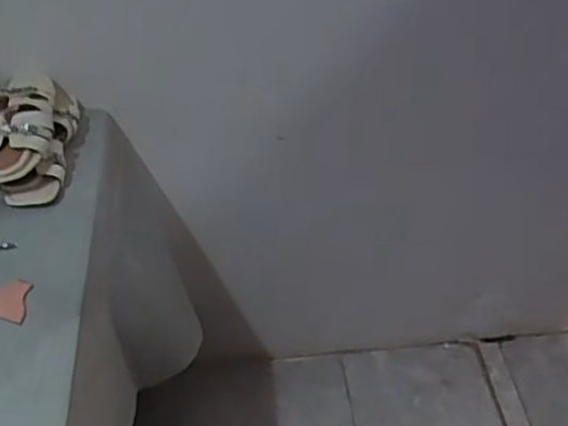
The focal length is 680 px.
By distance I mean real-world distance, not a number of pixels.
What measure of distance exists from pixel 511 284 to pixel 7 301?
1245mm

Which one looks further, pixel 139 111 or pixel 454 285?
pixel 454 285

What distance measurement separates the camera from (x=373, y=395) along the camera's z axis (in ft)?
5.368

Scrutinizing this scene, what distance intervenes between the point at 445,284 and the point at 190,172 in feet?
2.450

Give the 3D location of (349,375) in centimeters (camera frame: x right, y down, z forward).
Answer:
(16.2, 40.0, 167.7)

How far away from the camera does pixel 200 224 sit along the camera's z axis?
4.495 feet

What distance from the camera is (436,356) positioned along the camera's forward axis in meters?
1.770

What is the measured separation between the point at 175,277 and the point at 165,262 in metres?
0.053

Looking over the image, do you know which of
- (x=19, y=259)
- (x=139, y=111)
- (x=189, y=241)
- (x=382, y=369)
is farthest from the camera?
(x=382, y=369)

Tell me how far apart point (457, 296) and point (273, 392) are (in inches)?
20.11

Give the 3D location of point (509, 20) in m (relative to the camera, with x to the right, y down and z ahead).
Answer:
(0.231, -0.197, 0.689)

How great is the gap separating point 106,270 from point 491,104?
2.111 ft

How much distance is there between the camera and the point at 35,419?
0.732 meters

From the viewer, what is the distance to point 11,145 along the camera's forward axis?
0.988m

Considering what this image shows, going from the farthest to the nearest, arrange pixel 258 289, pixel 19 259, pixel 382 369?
1. pixel 382 369
2. pixel 258 289
3. pixel 19 259

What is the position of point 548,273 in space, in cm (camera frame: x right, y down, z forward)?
(66.5, 15.2, 169.1)

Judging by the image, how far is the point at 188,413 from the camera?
5.137 ft

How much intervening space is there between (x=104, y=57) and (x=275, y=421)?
1.013 m

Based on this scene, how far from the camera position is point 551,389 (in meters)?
1.690

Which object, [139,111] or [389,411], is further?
[389,411]

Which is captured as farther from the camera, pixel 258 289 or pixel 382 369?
pixel 382 369

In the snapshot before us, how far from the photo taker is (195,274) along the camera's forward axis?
4.819 feet

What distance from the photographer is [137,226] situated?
1155mm
